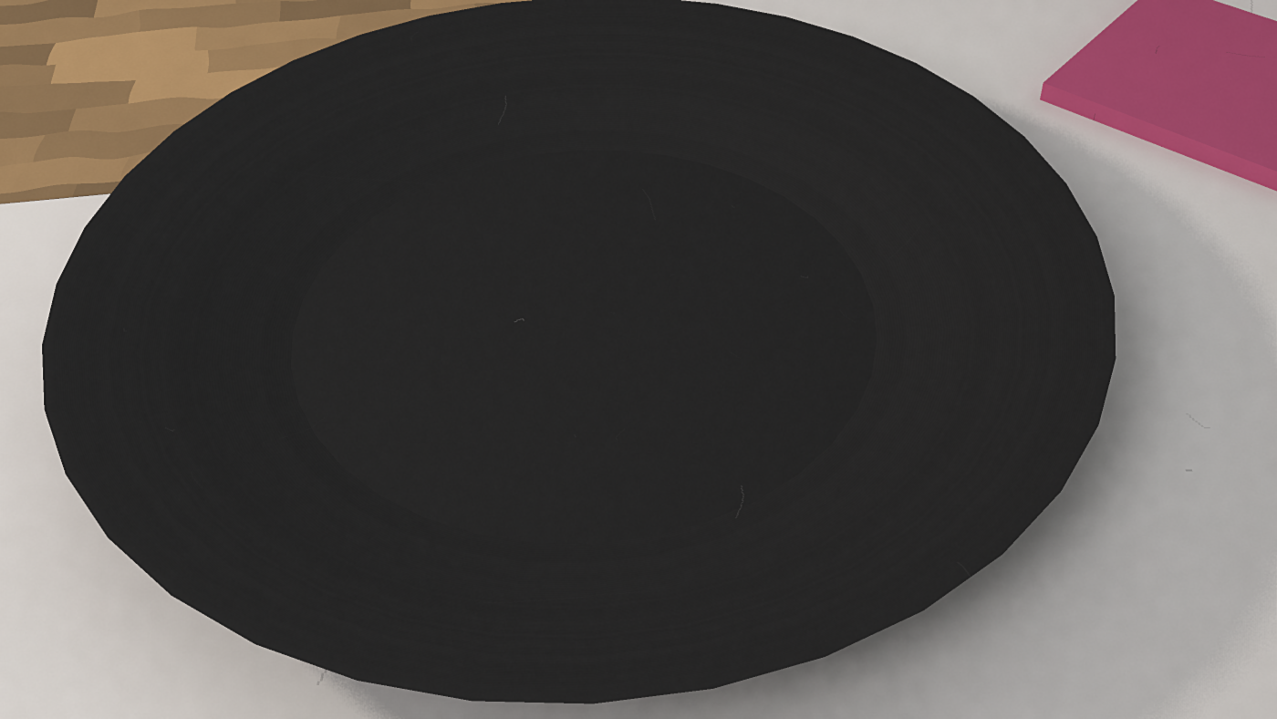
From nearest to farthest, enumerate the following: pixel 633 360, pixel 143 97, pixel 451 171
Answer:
1. pixel 633 360
2. pixel 451 171
3. pixel 143 97

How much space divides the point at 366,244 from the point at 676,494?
13.0 cm

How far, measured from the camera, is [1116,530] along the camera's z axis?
0.348m

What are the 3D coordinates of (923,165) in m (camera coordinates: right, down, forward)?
(0.082, -0.056, 0.428)

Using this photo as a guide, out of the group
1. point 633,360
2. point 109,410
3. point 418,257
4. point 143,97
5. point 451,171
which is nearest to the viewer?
point 109,410

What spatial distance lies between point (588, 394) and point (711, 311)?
0.045 m

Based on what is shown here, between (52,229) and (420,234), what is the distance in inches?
4.39

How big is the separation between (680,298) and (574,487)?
73 mm

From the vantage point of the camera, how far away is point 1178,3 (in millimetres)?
509

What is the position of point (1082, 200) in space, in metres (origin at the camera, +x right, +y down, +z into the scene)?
(0.131, -0.047, 0.440)

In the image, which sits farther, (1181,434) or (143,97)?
(143,97)

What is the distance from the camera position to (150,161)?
1.383ft

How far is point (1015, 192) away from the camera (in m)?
0.409

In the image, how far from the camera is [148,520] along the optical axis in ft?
1.074

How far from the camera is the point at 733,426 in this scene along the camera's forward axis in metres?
0.369

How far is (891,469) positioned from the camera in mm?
350

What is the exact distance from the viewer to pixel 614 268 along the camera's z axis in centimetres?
41.5

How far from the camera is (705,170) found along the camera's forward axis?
0.448 metres

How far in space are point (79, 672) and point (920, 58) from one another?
0.325 meters

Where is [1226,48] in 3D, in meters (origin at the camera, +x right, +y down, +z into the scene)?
(0.192, -0.102, 0.487)

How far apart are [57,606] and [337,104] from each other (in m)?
0.181

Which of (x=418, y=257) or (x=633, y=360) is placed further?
(x=418, y=257)

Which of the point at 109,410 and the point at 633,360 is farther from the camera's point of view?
the point at 633,360
